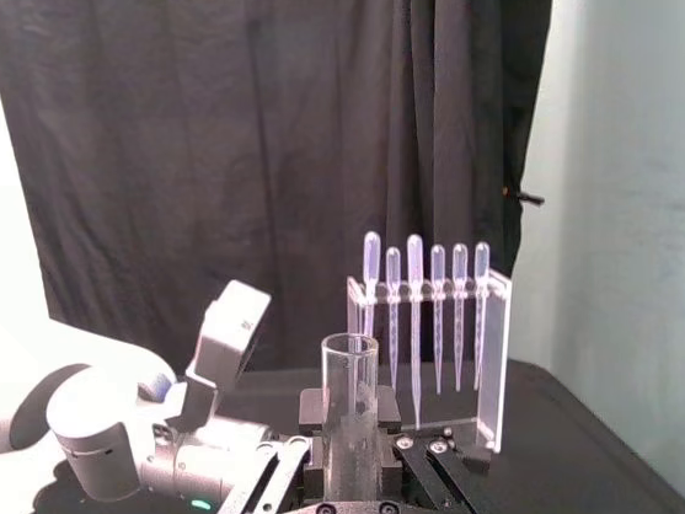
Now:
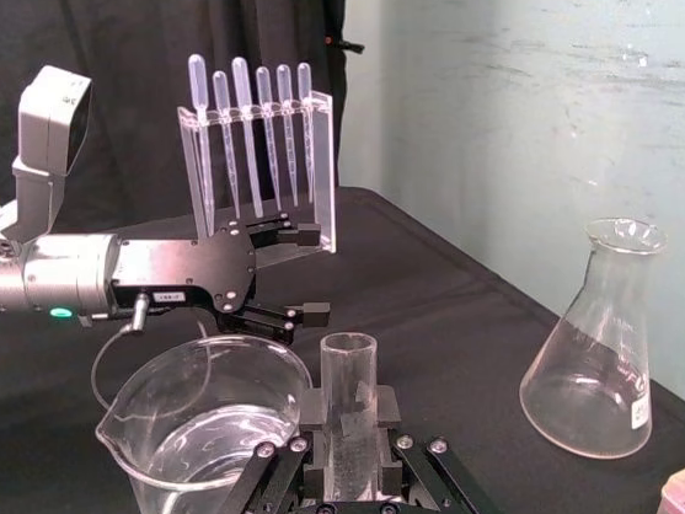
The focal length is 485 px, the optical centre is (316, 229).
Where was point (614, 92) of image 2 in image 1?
out of view
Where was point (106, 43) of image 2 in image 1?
[291, 183]
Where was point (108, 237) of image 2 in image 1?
[260, 432]
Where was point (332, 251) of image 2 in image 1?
[496, 450]
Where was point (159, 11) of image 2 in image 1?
[341, 158]
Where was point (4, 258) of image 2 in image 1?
[162, 441]
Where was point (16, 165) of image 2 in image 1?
[189, 373]
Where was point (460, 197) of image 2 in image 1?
[661, 385]
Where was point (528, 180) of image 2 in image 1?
out of view
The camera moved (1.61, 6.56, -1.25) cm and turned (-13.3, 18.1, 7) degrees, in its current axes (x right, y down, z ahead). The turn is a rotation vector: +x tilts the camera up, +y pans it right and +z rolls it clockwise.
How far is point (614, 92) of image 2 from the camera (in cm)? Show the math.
In image 1: out of view, so can't triangulate
Estimated depth: about 64.3 cm
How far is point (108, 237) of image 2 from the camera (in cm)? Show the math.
In image 1: (260, 432)
Lens distortion: small
Without the rotation = (260, 432) rotated by (13.3, -18.1, -7) degrees = (123, 334)
Shift in y = 334 - 237 = 97 px
Pixels from centre = 334 - 229 = 105 px
Depth = (focal length * move down - pixels from centre * move ahead) / shift = (485 * 6.56 - 105 * (-1.25)) / 97 = (3181.6 - (-131.25)) / 97 = 3312.85 / 97 = 34.2 cm
